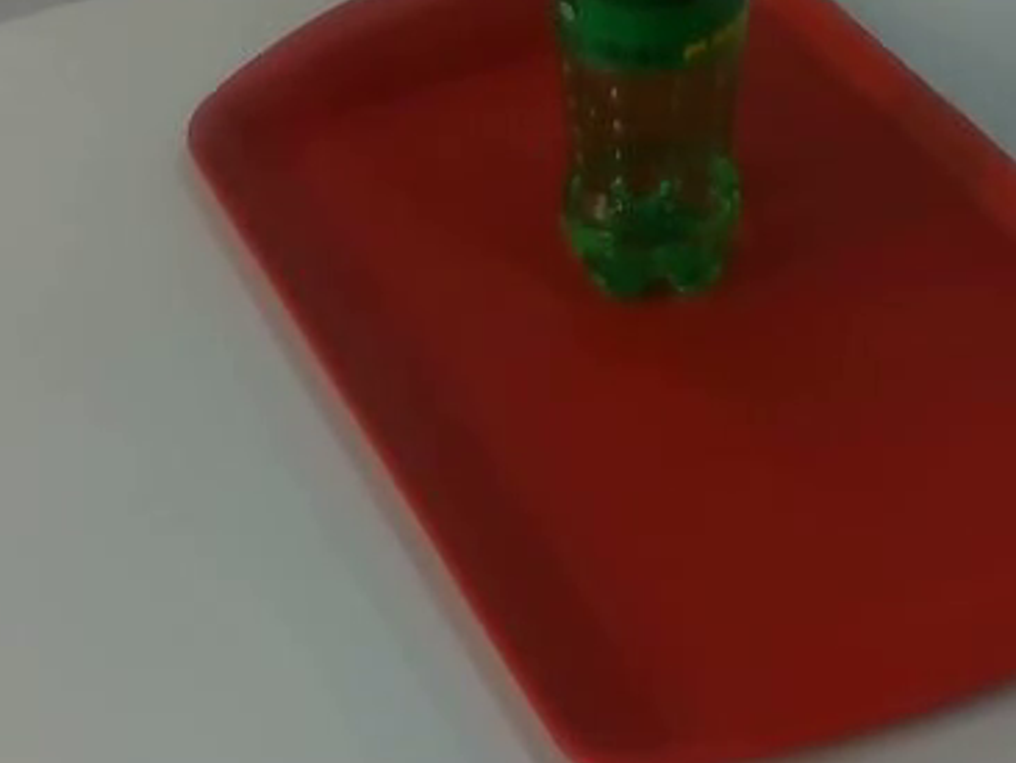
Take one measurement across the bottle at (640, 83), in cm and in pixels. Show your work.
Actual span: about 5.3 cm
Endpoints: (564, 83), (737, 83)
Span in pixels = 737 - 564 = 173 px
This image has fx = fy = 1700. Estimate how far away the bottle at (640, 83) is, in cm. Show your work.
Depth = focal length * actual span / span in pixels = 1700 * 5.3 / 173 = 52.1 cm
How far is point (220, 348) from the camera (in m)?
0.576
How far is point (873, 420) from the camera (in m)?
0.544
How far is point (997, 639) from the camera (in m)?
0.479
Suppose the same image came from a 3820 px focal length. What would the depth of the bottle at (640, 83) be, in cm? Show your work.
Depth = focal length * actual span / span in pixels = 3820 * 5.3 / 173 = 117.0 cm
